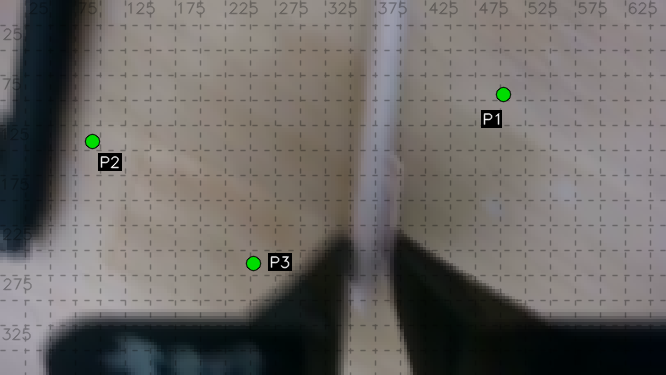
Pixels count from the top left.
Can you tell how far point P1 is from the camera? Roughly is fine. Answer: 0.08 meters
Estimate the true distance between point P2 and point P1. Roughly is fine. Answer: 0.10 meters
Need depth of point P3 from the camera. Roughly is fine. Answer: 0.10 meters
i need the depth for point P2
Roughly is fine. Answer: 0.08 meters
